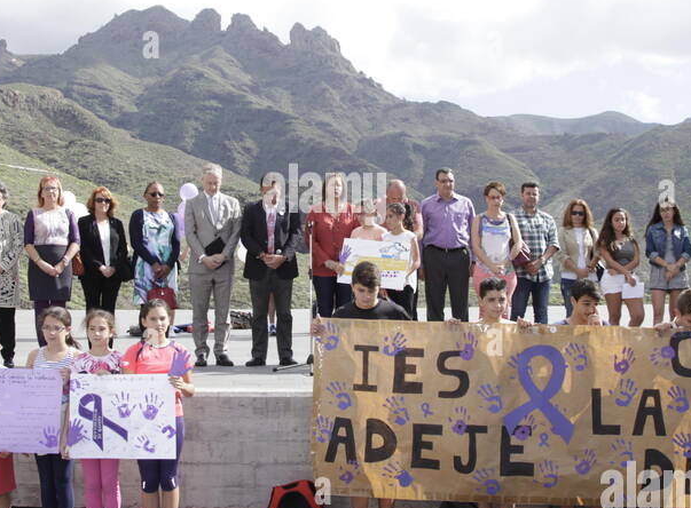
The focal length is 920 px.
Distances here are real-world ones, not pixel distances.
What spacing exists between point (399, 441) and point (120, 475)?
211 cm

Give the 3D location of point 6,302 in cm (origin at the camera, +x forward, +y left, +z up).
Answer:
(849, 316, -45)

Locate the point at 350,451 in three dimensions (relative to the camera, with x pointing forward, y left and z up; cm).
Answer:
(634, -3, -136)

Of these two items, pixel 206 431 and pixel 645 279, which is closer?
pixel 206 431

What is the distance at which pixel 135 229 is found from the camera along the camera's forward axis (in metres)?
8.98

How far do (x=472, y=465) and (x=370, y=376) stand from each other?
0.91 metres

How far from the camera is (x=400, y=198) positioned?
8707 mm

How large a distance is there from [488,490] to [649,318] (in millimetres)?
6188

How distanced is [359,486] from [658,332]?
2.36 meters

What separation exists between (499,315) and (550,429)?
0.86 meters

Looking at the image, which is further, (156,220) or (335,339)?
(156,220)

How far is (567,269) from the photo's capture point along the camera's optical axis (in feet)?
31.9

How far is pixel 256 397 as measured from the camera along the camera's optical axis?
667 cm

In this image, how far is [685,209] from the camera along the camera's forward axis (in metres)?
69.9

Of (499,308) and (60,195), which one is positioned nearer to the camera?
(499,308)

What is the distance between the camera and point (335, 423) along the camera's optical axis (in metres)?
6.38

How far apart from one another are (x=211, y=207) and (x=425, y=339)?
356 centimetres

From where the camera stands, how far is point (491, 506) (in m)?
6.37

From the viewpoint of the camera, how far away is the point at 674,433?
642 cm

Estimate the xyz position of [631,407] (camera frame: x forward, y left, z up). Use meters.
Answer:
(6.43, -1.99, -1.07)

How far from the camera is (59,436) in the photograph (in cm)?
606
